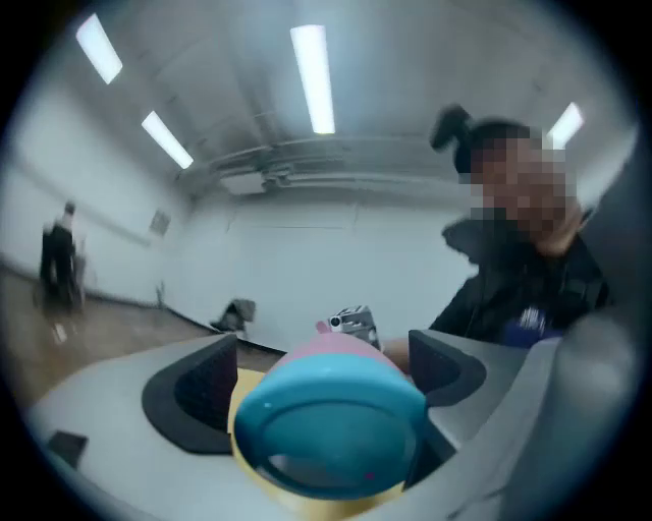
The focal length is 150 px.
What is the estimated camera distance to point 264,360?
2.095 metres

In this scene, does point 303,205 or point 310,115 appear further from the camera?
point 303,205

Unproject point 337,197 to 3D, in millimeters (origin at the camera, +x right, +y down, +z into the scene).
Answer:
(262, -1258, 3086)

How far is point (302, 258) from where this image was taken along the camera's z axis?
2819 mm

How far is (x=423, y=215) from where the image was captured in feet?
8.779

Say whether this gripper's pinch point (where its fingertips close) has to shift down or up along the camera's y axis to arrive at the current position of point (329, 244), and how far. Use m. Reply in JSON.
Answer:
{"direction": "up", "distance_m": 0.300}

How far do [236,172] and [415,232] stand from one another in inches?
150.07

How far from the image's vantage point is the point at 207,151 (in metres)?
2.710

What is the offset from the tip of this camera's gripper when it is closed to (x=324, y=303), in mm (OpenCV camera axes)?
(-19, 717, 2425)

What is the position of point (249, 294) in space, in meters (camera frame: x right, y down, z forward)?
(-1.481, 0.713, 2.794)

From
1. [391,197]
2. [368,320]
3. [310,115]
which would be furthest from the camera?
[391,197]

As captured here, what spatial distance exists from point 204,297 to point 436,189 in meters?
5.641

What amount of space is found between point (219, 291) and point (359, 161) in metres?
4.033

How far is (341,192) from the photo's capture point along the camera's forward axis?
3.110 meters

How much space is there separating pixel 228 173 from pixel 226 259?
192.1cm

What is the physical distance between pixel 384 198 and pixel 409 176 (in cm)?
68.1

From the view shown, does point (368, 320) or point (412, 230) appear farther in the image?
point (412, 230)

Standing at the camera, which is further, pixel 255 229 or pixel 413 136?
pixel 255 229

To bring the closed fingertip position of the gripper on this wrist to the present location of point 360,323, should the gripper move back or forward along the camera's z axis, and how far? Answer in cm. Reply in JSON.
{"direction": "forward", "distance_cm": 17.6}

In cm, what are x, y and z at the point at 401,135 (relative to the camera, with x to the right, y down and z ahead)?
(139.6, -223.2, 220.4)

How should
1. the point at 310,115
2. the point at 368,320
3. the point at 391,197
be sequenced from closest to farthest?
the point at 368,320, the point at 310,115, the point at 391,197

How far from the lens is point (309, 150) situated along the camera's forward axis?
2.750m

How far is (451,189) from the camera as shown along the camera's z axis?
2.675 metres

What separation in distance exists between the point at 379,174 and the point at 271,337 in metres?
3.658

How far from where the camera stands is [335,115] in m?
2.059

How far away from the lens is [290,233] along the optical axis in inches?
118.57

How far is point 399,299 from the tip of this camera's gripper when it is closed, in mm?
2611
